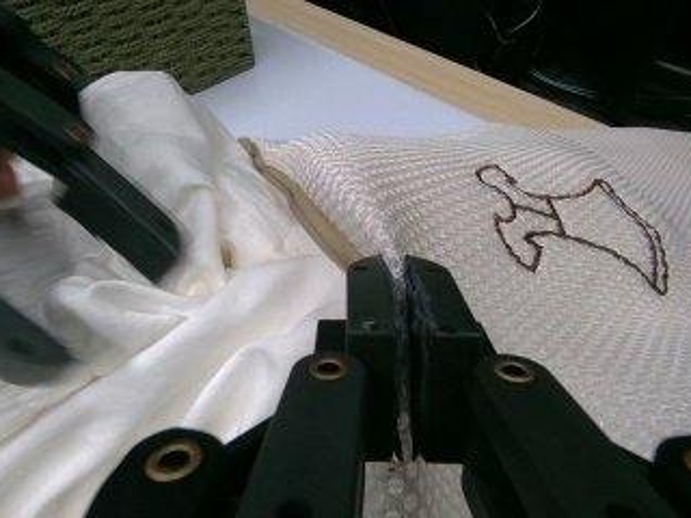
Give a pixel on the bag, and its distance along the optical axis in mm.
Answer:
(581, 292), 218 mm

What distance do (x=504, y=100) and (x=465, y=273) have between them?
0.958ft

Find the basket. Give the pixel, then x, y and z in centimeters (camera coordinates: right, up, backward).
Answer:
(158, 33), at (-14.8, 18.0, -37.2)

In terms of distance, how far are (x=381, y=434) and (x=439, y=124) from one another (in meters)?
0.34

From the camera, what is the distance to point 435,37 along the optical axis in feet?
4.83

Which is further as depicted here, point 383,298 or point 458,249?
point 458,249

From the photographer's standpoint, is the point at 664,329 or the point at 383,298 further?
the point at 664,329

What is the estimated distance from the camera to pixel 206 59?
41.3cm

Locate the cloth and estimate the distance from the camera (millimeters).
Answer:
(171, 314), 163 millimeters

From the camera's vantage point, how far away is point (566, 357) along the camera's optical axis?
197mm

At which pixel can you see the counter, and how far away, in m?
(322,87), 0.421 m

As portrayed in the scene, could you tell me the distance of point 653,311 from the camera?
0.22 m

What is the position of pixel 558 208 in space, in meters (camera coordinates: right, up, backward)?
(0.109, 0.026, -0.240)

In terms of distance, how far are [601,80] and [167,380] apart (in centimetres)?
180.0

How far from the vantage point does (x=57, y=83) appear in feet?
0.45

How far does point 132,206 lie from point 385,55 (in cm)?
42.5

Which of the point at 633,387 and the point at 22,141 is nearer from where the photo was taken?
the point at 22,141

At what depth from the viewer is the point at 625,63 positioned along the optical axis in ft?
4.85

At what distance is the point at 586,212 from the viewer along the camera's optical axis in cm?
24.5

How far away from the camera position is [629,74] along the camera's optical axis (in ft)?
4.86

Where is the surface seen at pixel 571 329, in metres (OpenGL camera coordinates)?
(0.099, -0.031, -0.205)
